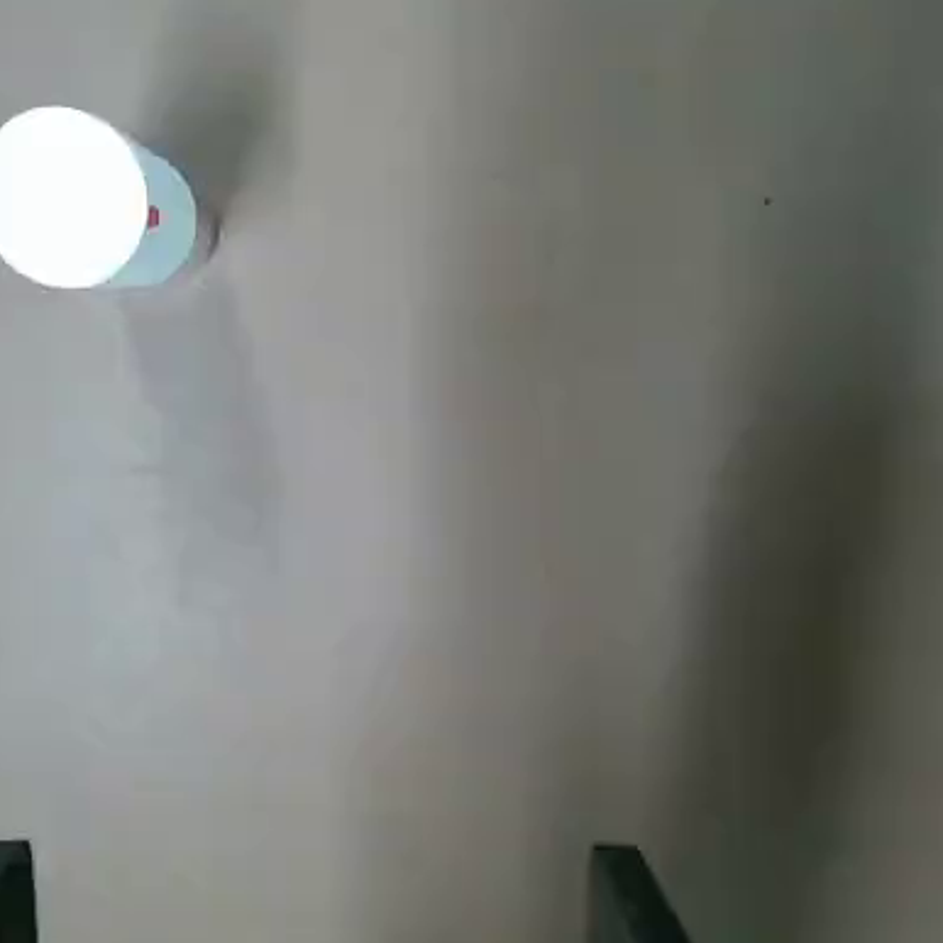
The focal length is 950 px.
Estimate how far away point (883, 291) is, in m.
0.513
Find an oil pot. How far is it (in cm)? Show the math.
Position in the image: (79, 194)
Edge pixels: (40, 284), (132, 140)
Size in the image = sqrt((132 - 40)^2 + (284 - 140)^2) = 171 px
True size: about 5.9 cm
Depth = focal length * true size / size in the image = 950 * 5.9 / 171 = 32.8 cm
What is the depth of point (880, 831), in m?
0.606
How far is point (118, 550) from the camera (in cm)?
54.1
